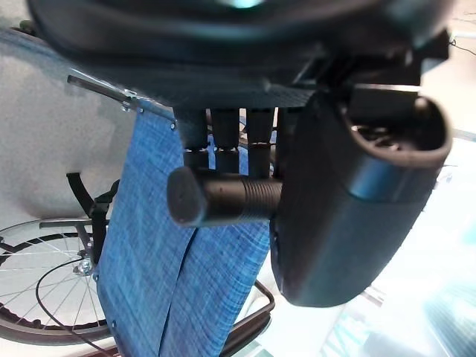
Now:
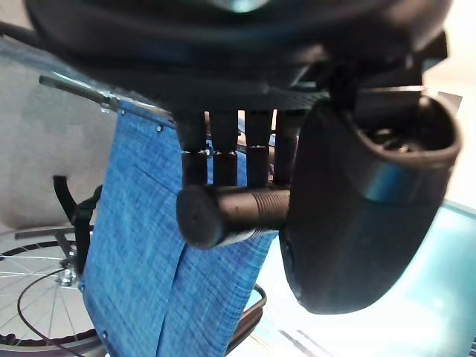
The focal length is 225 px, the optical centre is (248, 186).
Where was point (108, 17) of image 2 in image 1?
on the gripper
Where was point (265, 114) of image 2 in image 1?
on the gripper
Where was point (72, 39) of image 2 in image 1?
on the gripper
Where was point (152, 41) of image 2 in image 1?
on the gripper
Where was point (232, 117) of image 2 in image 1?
on the gripper
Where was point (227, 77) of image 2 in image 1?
on the gripper
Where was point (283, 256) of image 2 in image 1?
on the gripper
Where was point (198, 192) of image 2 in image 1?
on the gripper
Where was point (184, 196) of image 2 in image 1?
on the gripper
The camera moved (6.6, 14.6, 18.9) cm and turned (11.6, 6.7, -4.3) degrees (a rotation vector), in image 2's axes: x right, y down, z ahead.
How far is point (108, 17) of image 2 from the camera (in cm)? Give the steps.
Same point in image 1: it moves with the camera, so can't triangulate
Depth by eye ≈ 4.2 cm
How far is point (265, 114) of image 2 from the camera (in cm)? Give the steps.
Same point in image 1: it moves with the camera, so can't triangulate
Depth by eye ≈ 11.3 cm
